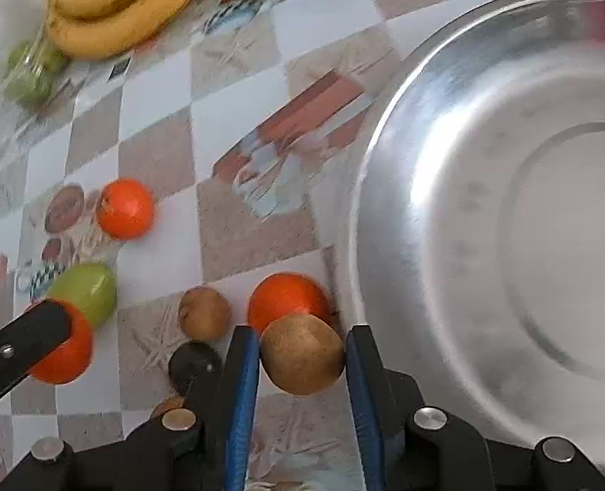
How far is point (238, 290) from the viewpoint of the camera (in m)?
0.21

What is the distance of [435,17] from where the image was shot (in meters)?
0.21

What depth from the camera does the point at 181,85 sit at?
0.28 m

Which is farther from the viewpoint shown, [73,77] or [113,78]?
[73,77]

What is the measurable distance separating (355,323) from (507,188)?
0.299 feet

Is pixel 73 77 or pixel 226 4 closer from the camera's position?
pixel 226 4

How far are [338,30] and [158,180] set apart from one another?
14.5 centimetres

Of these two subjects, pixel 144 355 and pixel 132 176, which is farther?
pixel 132 176

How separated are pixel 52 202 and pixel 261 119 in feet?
0.65

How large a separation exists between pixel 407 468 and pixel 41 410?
0.28m

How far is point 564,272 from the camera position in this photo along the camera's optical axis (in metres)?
0.15

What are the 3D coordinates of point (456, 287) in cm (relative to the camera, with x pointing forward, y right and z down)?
(16.8, 6.3, 1.8)

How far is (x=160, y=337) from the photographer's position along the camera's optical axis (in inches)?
8.77

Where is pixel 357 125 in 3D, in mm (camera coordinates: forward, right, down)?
(212, 28, -61)

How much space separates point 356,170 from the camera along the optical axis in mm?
167

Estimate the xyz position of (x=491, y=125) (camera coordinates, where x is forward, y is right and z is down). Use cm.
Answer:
(18.1, 8.8, -5.5)

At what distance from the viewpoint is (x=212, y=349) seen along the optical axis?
19.3 cm

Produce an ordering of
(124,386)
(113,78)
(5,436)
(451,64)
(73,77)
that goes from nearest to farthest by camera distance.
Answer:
1. (451,64)
2. (124,386)
3. (5,436)
4. (113,78)
5. (73,77)

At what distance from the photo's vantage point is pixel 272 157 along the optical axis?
227mm

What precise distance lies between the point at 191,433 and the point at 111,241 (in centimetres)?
21.6

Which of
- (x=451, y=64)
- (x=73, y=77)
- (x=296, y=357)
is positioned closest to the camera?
(x=296, y=357)

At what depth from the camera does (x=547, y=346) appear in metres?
0.15

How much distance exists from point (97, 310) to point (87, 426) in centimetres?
7.6
